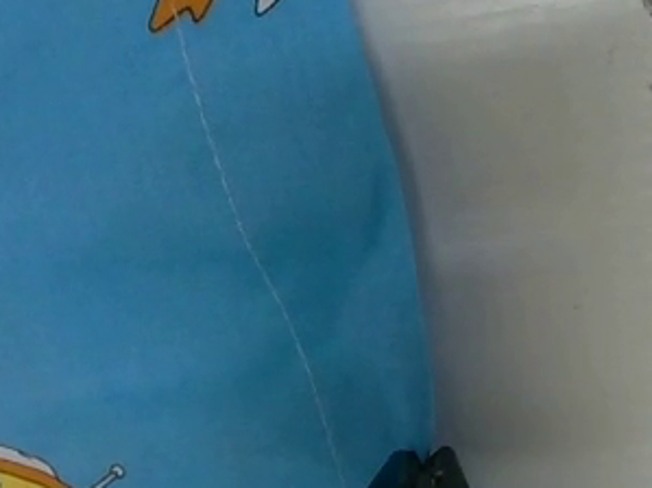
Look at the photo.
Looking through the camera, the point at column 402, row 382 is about 149 mm away.
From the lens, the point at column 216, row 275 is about 154 mm away.
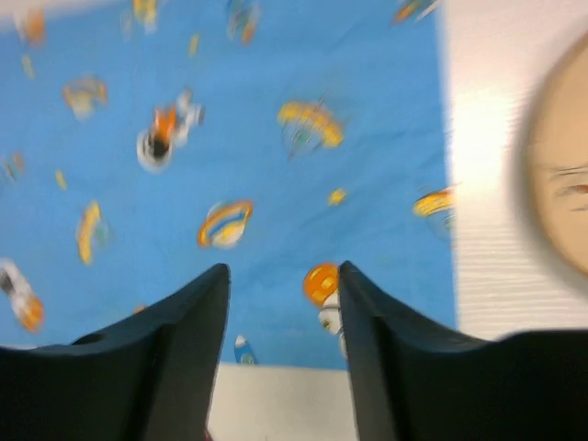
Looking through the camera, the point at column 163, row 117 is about 331 mm away.
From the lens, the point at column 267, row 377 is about 297 mm away.
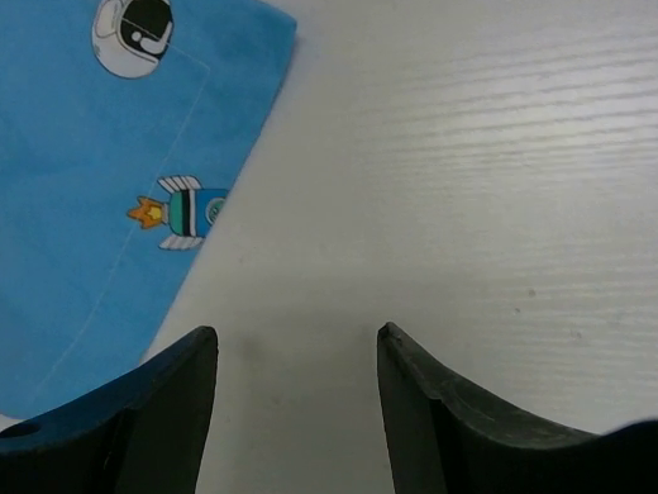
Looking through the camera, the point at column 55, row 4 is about 195 mm away.
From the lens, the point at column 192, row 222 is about 180 mm away.
